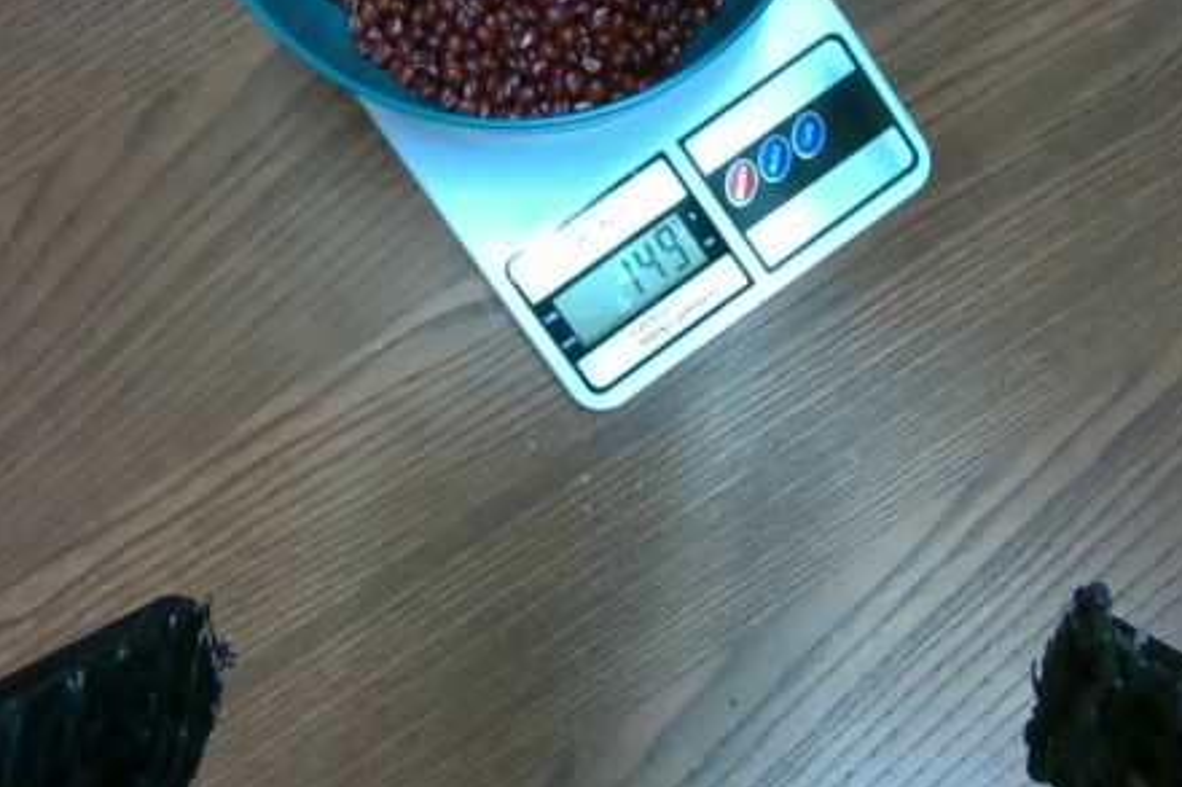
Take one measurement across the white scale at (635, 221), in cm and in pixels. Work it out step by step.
True span ≈ 15.2 cm
Edges: (480, 264), (837, 11)
Span in the image = √((837 − 480)² + (264 − 11)²) = 438 px
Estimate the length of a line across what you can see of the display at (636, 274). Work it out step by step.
True span ≈ 5.3 cm
Edges: (567, 324), (692, 236)
Span in the image = √((692 − 567)² + (324 − 236)²) = 153 px
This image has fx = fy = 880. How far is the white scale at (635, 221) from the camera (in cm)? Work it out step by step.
Distance from the camera = focal length × true span ÷ span in the image = 880 × 15.2 ÷ 438 = 30.5 cm
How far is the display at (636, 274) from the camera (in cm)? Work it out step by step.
Distance from the camera = focal length × true span ÷ span in the image = 880 × 5.3 ÷ 153 = 30.5 cm
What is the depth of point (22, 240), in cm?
31.6
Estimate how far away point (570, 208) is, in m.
0.299
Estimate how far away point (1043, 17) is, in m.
0.325
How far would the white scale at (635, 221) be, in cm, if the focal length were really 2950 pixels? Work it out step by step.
Distance from the camera = focal length × true span ÷ span in the image = 2950 × 15.2 ÷ 438 = 102.4 cm
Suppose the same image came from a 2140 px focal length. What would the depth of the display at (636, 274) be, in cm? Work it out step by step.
Distance from the camera = focal length × true span ÷ span in the image = 2140 × 5.3 ÷ 153 = 74.1 cm
